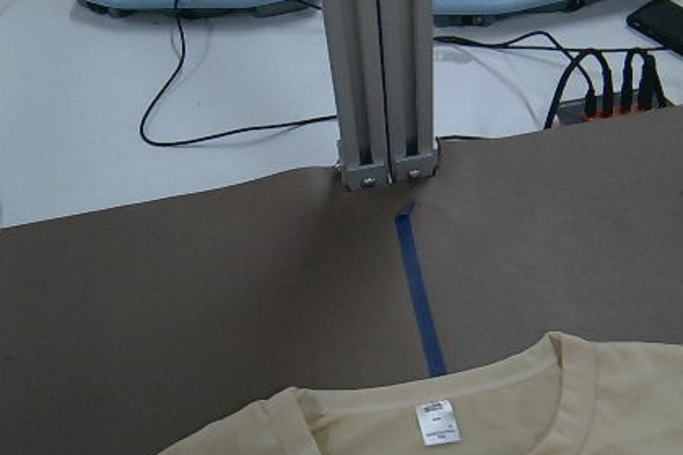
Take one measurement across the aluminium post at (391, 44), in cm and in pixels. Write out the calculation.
True span ≈ 6.2 cm
Endpoints: (327, 46), (433, 44)
Span in pixels = sqrt((433 - 327)^2 + (46 - 44)^2) = 106 px
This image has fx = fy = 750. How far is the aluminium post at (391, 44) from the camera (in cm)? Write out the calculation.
Depth = focal length * true span / span in pixels = 750 * 6.2 / 106 = 43.9 cm
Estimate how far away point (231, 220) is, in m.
0.54
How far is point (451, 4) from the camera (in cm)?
75.8
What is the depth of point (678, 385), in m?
0.43
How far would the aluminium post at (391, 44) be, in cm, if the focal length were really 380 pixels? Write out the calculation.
Depth = focal length * true span / span in pixels = 380 * 6.2 / 106 = 22.2 cm
